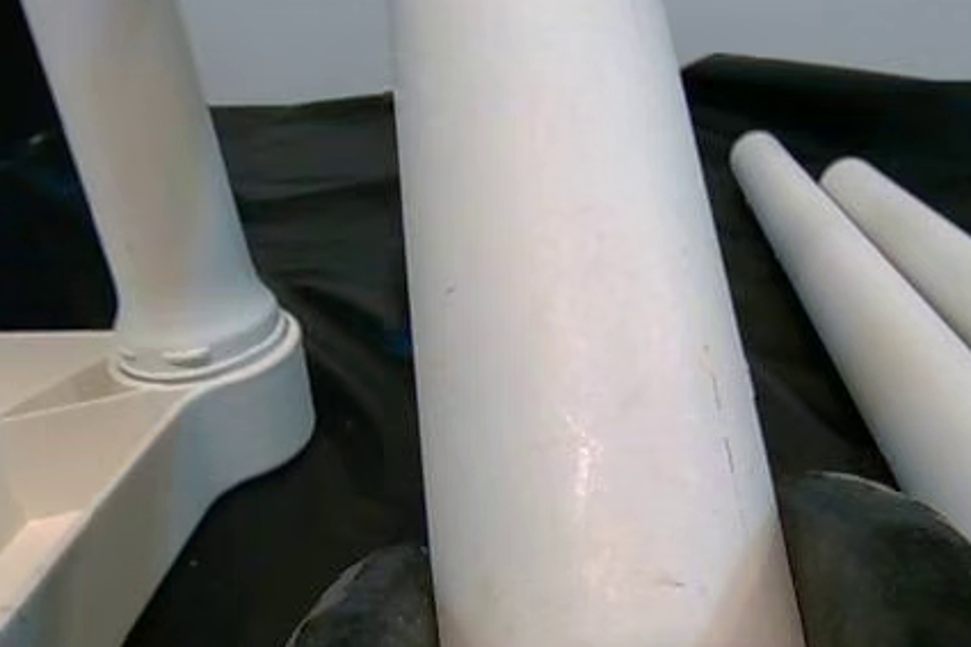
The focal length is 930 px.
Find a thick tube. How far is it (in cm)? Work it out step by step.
Location: (197, 312)
Opposite edges: (71, 149), (203, 112)
Size in pixels = √((203 - 71)² + (149 - 112)²) = 137 px
Real size ≈ 3.5 cm
Distance from the camera = focal length · real size / size in pixels = 930 · 3.5 / 137 = 23.8 cm
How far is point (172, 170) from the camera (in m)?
0.24
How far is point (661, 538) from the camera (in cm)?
8.1
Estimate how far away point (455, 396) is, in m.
0.09
